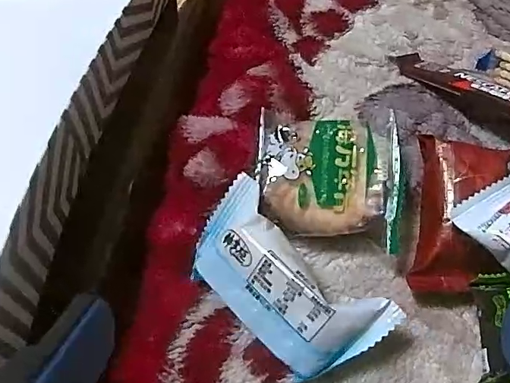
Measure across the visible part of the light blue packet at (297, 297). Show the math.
Physical span ~ 7.6 cm
Edge pixels: (209, 219), (360, 353)
Apparent span = sqrt((360 - 209)**2 + (353 - 219)**2) = 202 px
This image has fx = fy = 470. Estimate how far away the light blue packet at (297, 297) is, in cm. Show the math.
Depth = focal length * physical span / apparent span = 470 * 7.6 / 202 = 17.7 cm
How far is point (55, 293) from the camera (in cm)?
16.0
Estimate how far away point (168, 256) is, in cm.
20.0
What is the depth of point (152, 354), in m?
0.173
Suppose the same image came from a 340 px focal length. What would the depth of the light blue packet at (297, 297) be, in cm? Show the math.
Depth = focal length * physical span / apparent span = 340 * 7.6 / 202 = 12.8 cm
